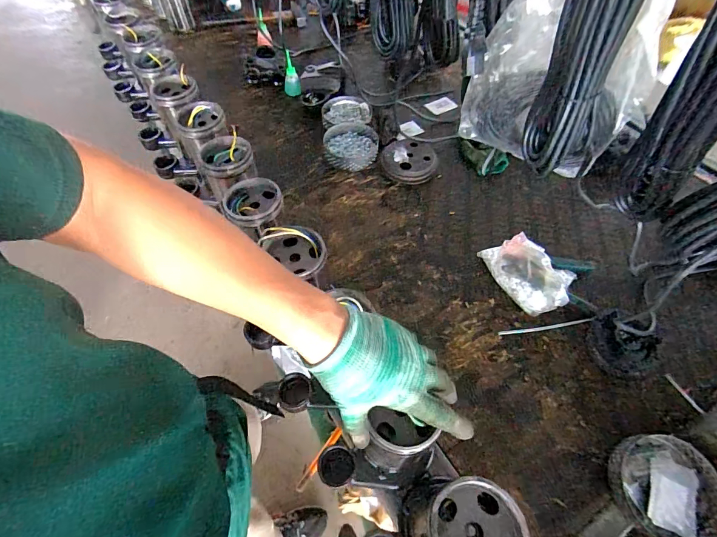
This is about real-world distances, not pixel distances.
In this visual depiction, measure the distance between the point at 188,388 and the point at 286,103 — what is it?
0.877 m

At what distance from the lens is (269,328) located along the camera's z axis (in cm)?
34.7

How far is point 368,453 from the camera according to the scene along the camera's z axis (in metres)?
0.512

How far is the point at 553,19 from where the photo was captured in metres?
0.396

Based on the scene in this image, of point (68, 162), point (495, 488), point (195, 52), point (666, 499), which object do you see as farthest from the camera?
point (195, 52)

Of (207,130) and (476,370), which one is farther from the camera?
(207,130)

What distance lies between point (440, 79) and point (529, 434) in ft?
3.147

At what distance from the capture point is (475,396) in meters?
0.596

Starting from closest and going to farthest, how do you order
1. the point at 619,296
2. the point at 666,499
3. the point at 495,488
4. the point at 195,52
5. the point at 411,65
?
1. the point at 495,488
2. the point at 666,499
3. the point at 619,296
4. the point at 411,65
5. the point at 195,52

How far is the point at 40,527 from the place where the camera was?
0.586 feet

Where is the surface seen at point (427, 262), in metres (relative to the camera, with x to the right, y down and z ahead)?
(0.137, -0.011, 0.740)

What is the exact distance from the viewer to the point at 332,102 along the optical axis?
101.5cm

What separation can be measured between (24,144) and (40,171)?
2.0 cm

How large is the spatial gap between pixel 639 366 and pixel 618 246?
0.251 m

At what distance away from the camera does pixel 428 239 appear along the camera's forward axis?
0.777 meters

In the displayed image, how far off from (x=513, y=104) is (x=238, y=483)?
0.553 m

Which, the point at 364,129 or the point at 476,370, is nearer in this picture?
the point at 476,370

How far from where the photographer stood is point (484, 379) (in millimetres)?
610

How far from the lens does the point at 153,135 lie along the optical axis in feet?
2.920

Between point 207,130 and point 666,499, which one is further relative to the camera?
point 207,130

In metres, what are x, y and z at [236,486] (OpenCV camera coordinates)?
(-0.139, 0.248, 0.422)

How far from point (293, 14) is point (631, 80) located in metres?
1.220

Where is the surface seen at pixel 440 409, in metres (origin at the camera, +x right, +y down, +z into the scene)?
(0.078, 0.134, 0.352)
